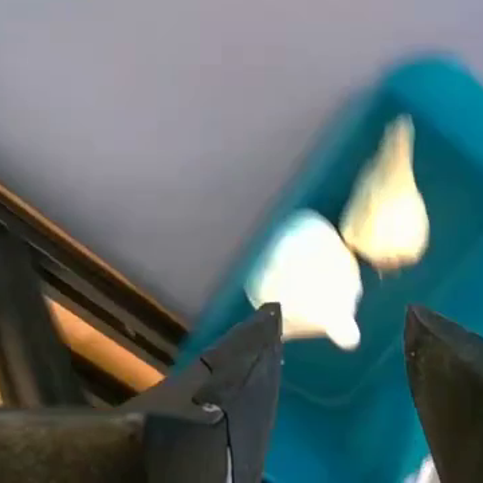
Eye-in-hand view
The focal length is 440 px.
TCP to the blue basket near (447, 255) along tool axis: 13.2 cm
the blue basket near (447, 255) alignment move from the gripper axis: right 7.8 cm, down 3.3 cm
